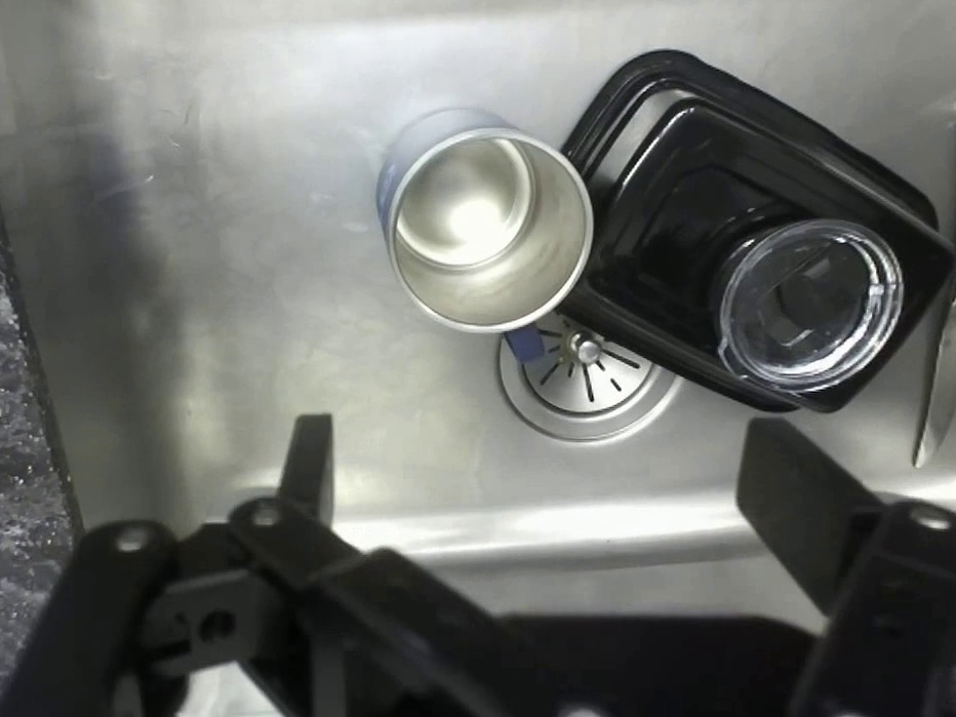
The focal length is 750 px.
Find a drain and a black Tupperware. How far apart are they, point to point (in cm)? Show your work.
Drain: pixel (588, 390), depth ≈ 46.8 cm
Black Tupperware: pixel (711, 166), depth ≈ 36.5 cm
Offset in the image plane ≈ 11.9 cm
Depth offset = 46.8 − 36.5 = 10.3 cm
Straight-line distance = √(offset in the image plane² + depth offset²) = √(11.9² + 10.3²) = 15.7 cm
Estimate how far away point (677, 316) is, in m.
0.391
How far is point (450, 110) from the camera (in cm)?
39.2
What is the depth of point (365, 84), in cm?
38.8
